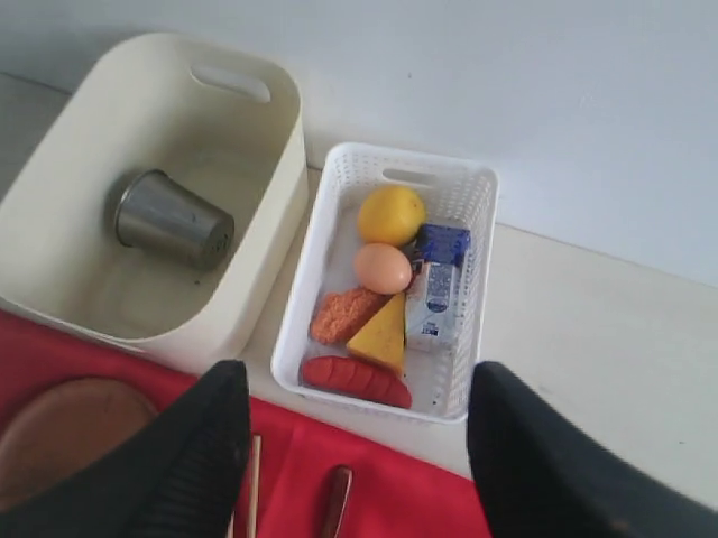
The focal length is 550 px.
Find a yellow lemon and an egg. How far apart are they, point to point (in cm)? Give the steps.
Yellow lemon: at (393, 213), depth ≈ 48.5 cm
Egg: at (383, 268), depth ≈ 47.0 cm
Difference across the image ≈ 4.9 cm
Depth difference = 48.5 − 47.0 = 1.5 cm
Straight-line distance = √(difference across the image² + depth difference²) = √(4.9² + 1.5²) = 5.1 cm
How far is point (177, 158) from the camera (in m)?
0.572
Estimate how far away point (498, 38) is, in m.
0.345
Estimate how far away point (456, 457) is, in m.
0.453
